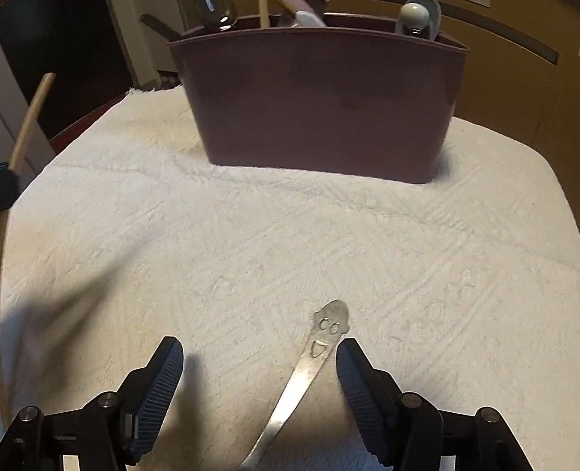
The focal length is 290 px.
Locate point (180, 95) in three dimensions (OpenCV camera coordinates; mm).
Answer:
(-136, -186, 331)

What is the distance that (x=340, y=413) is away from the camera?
108 mm

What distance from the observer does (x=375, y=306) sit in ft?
0.462

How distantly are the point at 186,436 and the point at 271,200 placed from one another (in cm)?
14.8

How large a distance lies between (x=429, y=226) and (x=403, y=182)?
4.4 centimetres

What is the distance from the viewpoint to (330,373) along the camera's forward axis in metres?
0.121

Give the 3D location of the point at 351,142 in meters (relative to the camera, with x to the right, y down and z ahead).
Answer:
(0.042, -0.062, 0.185)

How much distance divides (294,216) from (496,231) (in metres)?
0.144

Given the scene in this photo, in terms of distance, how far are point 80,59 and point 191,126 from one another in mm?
2177

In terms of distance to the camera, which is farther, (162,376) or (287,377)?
(287,377)

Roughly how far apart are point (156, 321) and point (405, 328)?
130 mm

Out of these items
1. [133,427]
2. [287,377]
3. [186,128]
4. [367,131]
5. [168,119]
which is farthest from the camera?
[168,119]

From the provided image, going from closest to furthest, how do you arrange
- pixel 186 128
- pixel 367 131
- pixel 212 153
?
pixel 367 131
pixel 212 153
pixel 186 128

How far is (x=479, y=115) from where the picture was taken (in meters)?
0.509

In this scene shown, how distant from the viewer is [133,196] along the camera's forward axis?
8.15 inches

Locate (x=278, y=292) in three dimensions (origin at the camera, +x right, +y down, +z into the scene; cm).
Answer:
(-0.6, 2.9, 14.9)

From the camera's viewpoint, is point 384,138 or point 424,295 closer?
point 424,295

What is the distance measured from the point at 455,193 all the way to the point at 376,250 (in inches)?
3.55

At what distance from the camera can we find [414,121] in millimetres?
163

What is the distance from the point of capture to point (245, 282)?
6.03 inches

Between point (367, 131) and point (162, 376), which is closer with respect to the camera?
point (162, 376)

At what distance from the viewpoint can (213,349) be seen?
130mm

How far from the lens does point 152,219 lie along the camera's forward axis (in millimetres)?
189
